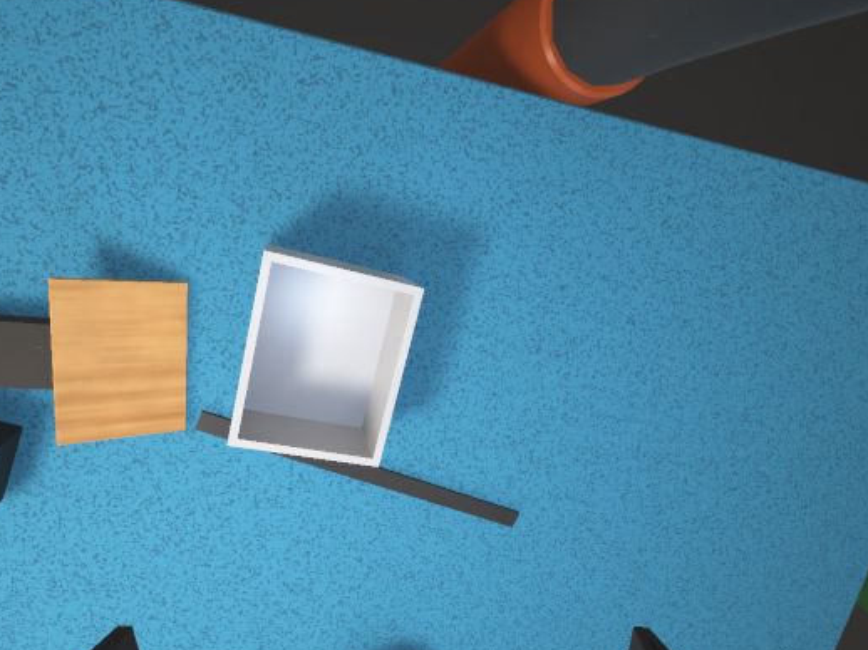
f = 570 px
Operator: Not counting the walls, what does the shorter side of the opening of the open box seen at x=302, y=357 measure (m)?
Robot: ~0.085 m.
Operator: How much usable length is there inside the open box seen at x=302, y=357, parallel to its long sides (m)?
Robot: ~0.108 m.
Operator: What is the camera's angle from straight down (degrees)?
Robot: ~19°.
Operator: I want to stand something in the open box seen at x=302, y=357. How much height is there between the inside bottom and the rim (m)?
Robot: ~0.054 m.
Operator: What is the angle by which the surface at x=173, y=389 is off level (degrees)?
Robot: ~24°.
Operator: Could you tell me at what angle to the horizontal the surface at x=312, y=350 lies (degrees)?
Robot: ~0°.
